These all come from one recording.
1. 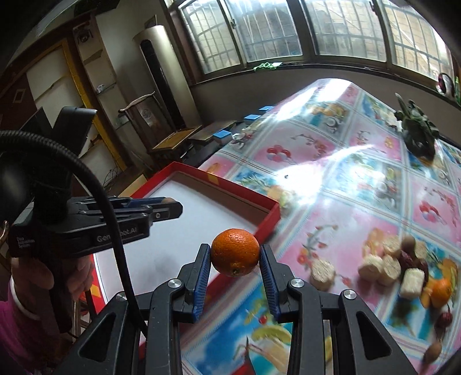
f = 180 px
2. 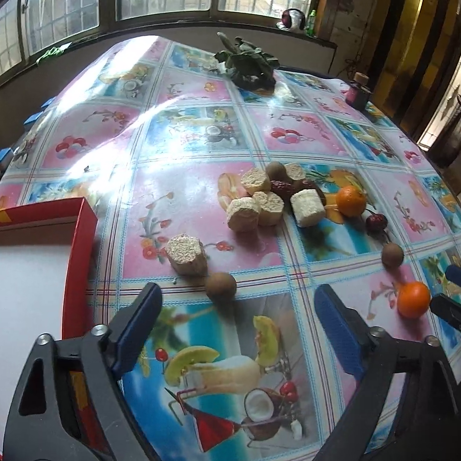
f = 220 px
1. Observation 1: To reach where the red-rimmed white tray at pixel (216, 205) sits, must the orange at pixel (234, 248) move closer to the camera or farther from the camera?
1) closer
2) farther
2
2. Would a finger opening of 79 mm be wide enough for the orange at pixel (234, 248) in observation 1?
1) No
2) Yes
2
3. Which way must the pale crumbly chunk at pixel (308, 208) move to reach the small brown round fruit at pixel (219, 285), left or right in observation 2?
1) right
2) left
2
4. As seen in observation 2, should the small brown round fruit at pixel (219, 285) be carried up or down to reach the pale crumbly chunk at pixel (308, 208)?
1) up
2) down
1
